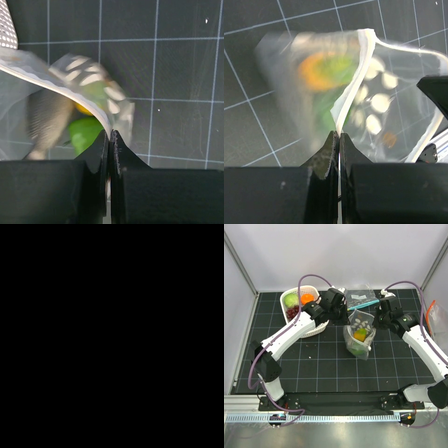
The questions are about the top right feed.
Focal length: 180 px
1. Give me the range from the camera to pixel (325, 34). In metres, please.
0.356 m.
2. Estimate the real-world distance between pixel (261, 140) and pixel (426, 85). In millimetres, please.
290 mm.
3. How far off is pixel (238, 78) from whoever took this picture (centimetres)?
30.9 cm.
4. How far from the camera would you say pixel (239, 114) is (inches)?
12.6 in.
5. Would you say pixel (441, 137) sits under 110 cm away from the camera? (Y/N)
Y.
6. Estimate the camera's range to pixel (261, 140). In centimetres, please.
34.2 cm.
